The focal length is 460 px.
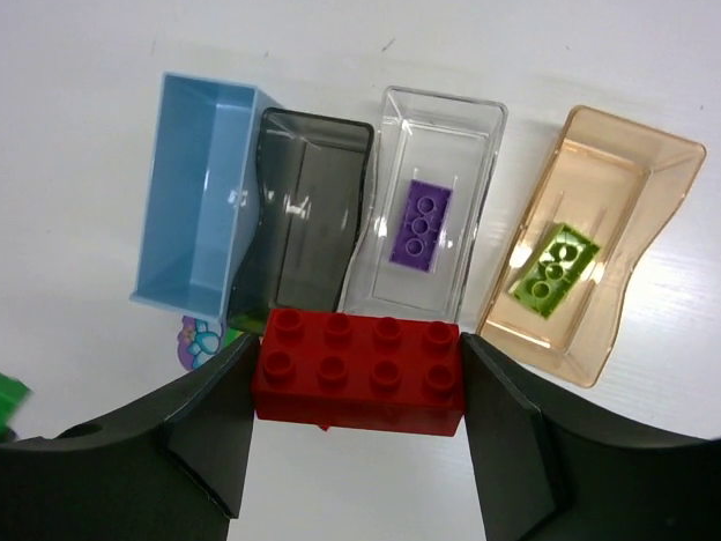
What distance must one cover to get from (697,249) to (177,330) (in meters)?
0.426

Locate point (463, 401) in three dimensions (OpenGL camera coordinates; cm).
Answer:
(3.1, -3.9, -13.3)

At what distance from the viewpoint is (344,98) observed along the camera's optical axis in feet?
1.207

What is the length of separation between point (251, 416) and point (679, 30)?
0.377m

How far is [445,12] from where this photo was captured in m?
0.347

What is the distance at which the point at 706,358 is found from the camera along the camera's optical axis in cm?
32.3

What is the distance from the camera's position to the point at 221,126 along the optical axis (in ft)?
1.272

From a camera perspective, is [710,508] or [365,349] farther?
[365,349]

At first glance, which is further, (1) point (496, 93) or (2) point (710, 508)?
(1) point (496, 93)

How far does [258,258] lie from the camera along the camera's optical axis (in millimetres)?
363

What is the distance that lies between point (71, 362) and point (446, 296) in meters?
0.367

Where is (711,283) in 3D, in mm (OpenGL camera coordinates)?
(252, -10, -319)

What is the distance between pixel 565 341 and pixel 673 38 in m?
0.228

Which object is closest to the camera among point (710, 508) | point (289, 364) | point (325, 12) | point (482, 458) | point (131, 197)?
point (710, 508)

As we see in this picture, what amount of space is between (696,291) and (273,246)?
1.062 feet

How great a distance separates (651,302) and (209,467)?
34.0cm

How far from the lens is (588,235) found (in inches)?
13.21

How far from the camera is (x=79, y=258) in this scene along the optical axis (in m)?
0.433

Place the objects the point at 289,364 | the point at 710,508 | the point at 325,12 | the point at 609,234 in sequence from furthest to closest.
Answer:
1. the point at 325,12
2. the point at 609,234
3. the point at 289,364
4. the point at 710,508

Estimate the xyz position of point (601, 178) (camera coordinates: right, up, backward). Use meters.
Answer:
(0.177, 0.068, -0.331)

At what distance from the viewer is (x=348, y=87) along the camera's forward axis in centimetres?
36.7

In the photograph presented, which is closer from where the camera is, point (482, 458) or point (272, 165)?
point (482, 458)

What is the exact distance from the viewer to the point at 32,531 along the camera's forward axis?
50 millimetres
